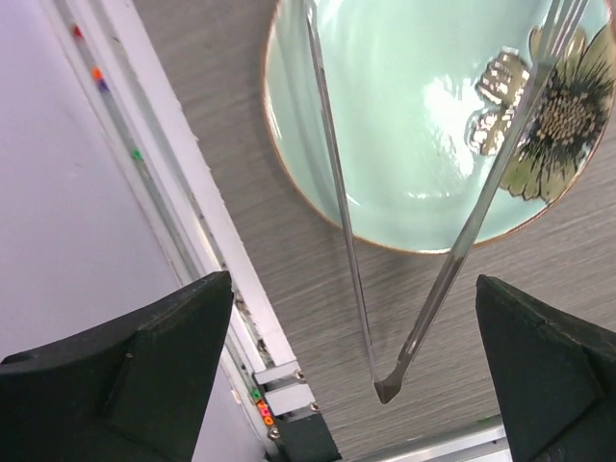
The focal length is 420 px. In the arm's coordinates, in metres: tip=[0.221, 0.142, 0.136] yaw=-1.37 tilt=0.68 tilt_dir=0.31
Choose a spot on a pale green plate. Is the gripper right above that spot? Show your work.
Pale green plate: pixel (409, 48)
Spot straight below the gripper: (371, 229)
Offset right in the image ≈ 0.022 m
Offset up in the image ≈ 0.107 m
Image right, in the arm's axes = (cos(yaw), sin(yaw)) = (cos(-1.37), sin(-1.37)) = (0.199, -0.980)
Image up, in the arm's axes = (-sin(yaw), cos(yaw)) = (0.980, 0.199)
Move = offset right × image right + offset up × image up = 0.022 × (0.199, -0.980) + 0.107 × (0.980, 0.199) = (0.109, 0.000) m
New position = tip + move = (0.221, 0.142) + (0.109, 0.000) = (0.330, 0.142) m
Length of the move = √(0.109² + 0.000²) = 0.109 m
Lined up (within 0.02 m)? 0.109 ≥ 0.02, so no
